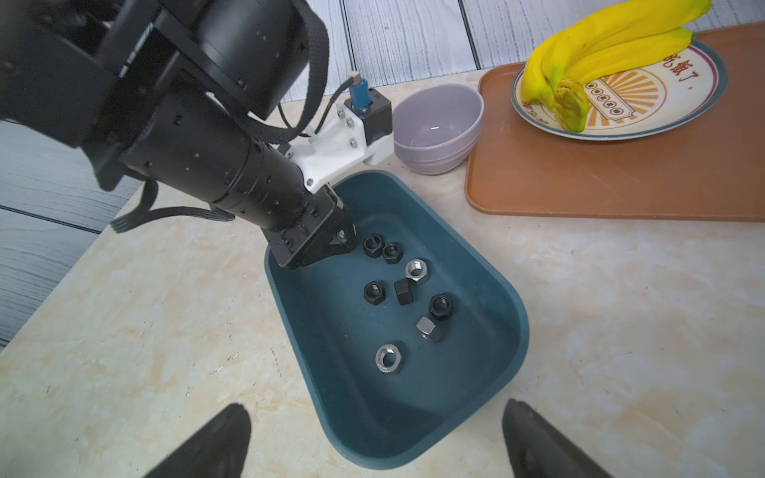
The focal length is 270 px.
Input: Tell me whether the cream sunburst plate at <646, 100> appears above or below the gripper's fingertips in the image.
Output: Above.
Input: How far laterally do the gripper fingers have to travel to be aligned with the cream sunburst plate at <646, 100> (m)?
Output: Right 0.293 m.
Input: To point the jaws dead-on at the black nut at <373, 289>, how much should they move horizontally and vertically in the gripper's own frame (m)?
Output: Left 0.006 m, down 0.073 m.
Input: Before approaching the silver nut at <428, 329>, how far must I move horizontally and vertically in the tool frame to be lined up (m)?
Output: Right 0.045 m, down 0.076 m.
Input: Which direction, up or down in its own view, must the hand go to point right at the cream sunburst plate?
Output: Up.
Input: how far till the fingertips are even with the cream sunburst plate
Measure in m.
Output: 0.273 m.
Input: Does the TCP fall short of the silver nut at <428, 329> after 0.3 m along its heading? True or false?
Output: False.
